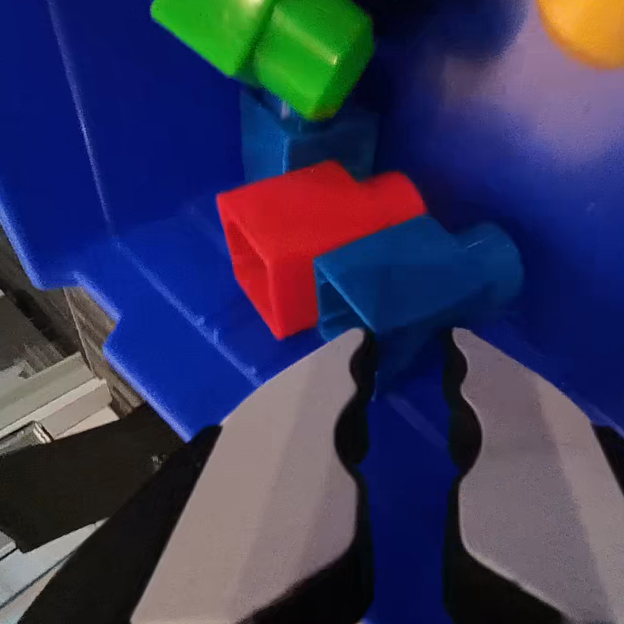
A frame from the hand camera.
Which is the more faraway one, the surface at [39, 587] or the surface at [180, 384]? -> the surface at [39, 587]
Estimate the true distance between the surface at [487, 39] and the surface at [39, 587]. [metres] No need to be exact. -> 5.18 m
Tell me if the surface at [595, 326] is nearer to the camera than 0.34 m. Yes or no? -> yes
Is it the case that the surface at [138, 519] is closer to the camera than the surface at [532, 246]? Yes or no? -> yes
how far away is the surface at [487, 39] from the camera in this shot
[metres] No need to be exact. -> 0.14 m
